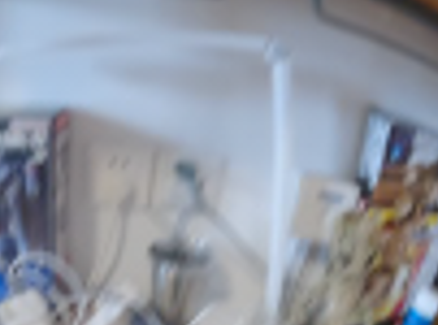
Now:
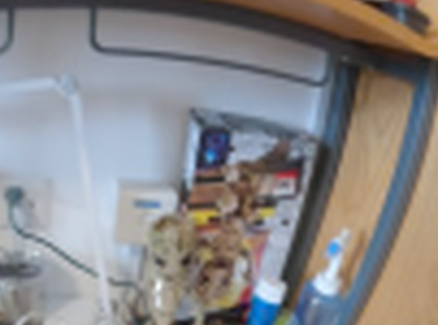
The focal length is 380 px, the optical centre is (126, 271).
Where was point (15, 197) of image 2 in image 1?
[187, 173]
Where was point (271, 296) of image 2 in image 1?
[427, 308]
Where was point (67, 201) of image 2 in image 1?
[240, 185]
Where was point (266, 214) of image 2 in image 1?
[432, 221]
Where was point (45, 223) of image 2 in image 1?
[212, 207]
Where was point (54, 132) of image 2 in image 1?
[236, 105]
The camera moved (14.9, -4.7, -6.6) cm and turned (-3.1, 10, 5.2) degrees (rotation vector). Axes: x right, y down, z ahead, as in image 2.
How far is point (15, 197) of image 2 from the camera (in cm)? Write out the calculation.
Same point in image 1: (187, 173)
Lens distortion: too large to triangulate
Depth ~ 55.2 cm
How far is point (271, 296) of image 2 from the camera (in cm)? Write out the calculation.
Same point in image 1: (427, 308)
Lens distortion: too large to triangulate
Depth ~ 57.5 cm
